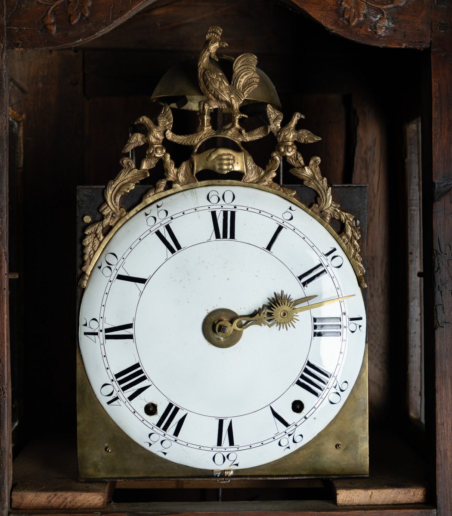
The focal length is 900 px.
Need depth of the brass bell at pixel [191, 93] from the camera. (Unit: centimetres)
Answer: roughly 75.1 centimetres
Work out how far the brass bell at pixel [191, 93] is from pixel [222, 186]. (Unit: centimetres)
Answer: roughly 9.0 centimetres
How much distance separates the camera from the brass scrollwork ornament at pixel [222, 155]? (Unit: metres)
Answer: roughly 0.723 metres
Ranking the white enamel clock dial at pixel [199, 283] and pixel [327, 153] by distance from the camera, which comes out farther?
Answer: pixel [327, 153]
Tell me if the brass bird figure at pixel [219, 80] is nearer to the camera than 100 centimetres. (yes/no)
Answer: yes
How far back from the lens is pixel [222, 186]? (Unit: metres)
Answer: roughly 0.719 metres
